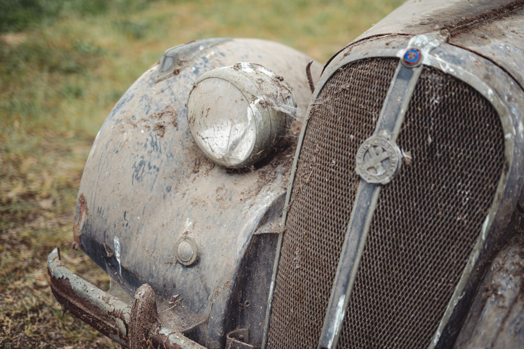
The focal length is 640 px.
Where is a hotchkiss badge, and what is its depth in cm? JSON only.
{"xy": [378, 160], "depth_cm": 109.3}
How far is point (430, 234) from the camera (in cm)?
109.7
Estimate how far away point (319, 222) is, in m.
1.185
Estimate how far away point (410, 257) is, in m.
1.109
